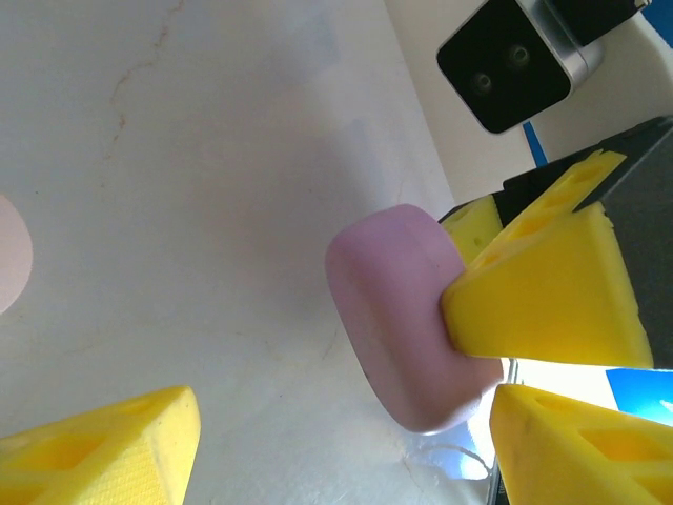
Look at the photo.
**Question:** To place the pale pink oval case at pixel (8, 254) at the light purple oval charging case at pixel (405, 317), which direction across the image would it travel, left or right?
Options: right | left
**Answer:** right

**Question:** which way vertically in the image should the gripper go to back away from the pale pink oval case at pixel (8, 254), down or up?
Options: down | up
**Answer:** down

